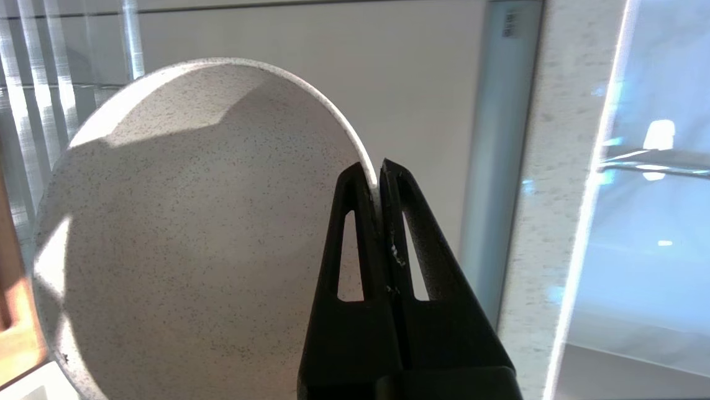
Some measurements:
### Distance of the cream-white bowl at (197,234) from camera < 30 cm?
yes

### Distance of the surface at (265,162) from camera < 34 cm?
yes

### Distance of the surface at (250,236) from camera < 30 cm?
yes

### Distance of the surface at (417,40) from camera < 50 cm?
yes

### Distance of the surface at (586,4) from camera < 40 cm?
yes

### Distance of the surface at (205,276) from camera < 29 cm?
yes

### The surface at (441,165) and the surface at (613,38): which one is nearer to the camera?
the surface at (613,38)

